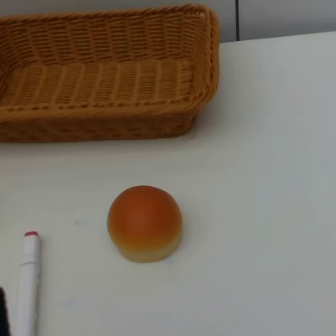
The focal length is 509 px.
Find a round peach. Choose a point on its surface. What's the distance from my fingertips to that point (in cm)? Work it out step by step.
Where the fingertips would meet: at (196, 306), depth ≈ 12.0 cm
Round peach: at (144, 224), depth ≈ 40.8 cm
Forward = object depth - fingertip depth = 40.8 - 12.0 = 28.8 cm
Right of the fingertips ≈ -3.6 cm
Down from the fingertips ≈ 0.6 cm
Straight-line distance = √(forward² + right² + down²) = √(28.8² + (-3.6)² + 0.6²) = 29.0 cm
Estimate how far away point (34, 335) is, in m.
0.400
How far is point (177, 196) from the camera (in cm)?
49.0
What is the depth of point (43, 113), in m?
0.481
